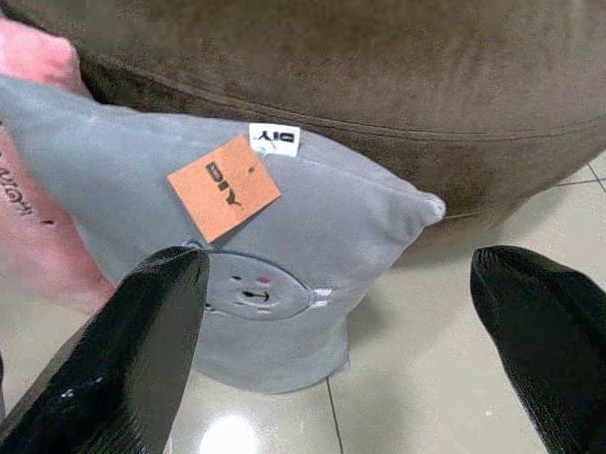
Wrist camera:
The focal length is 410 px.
Input: From where this photo was taken, how far away is the surface at (82, 87)? Answer in cm.
Output: 31.9
Input: Is a grey pillow in the frame? (yes/no)
Output: Yes.
